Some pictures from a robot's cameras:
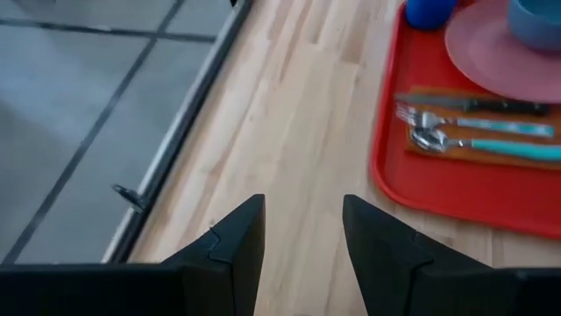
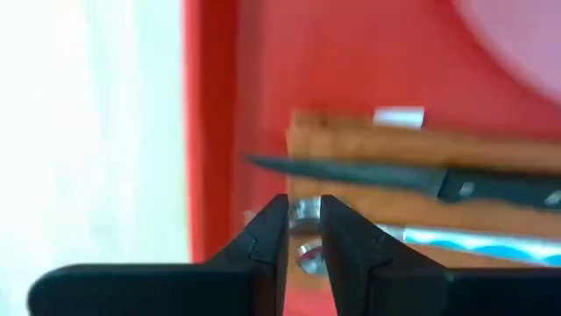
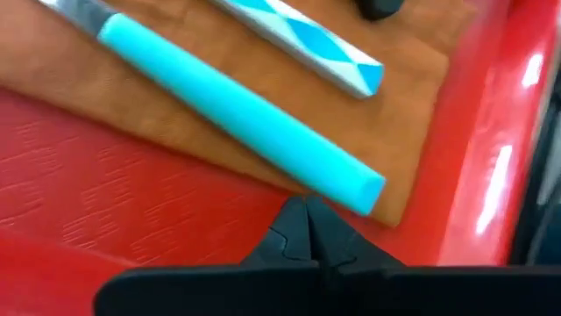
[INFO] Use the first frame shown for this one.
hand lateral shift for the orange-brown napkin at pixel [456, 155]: 242 millimetres right
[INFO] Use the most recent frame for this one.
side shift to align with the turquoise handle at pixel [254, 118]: 20 millimetres left
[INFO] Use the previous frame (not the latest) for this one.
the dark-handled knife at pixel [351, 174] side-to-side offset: 26 millimetres right
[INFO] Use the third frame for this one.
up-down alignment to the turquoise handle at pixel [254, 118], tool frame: 34 millimetres up
